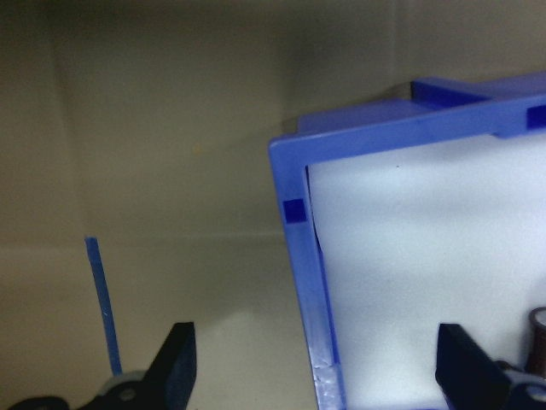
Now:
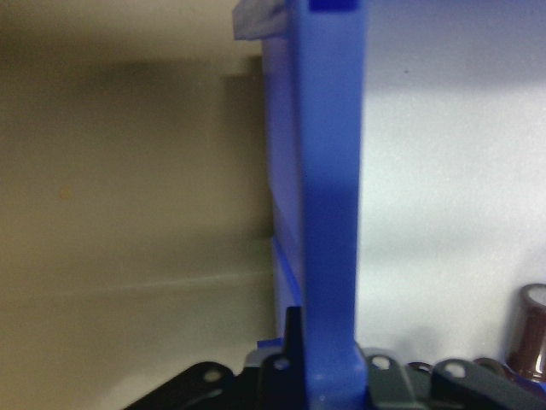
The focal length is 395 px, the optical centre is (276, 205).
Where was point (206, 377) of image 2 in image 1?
on the gripper
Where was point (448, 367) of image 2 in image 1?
on the gripper
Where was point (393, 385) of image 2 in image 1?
on the gripper
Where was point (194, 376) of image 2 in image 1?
on the gripper
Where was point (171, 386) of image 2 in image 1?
on the gripper
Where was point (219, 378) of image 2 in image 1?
on the gripper
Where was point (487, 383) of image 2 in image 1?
on the gripper
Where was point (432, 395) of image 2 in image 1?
on the gripper
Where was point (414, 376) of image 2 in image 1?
on the gripper
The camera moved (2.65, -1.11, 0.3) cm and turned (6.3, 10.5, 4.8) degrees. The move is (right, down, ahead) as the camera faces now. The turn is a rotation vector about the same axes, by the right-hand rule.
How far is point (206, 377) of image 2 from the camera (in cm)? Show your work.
Same point in image 1: it moves with the camera, so can't triangulate
Estimated depth ≈ 10.6 cm
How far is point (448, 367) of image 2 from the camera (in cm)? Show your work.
Same point in image 1: it moves with the camera, so can't triangulate
Estimated depth ≈ 10.8 cm
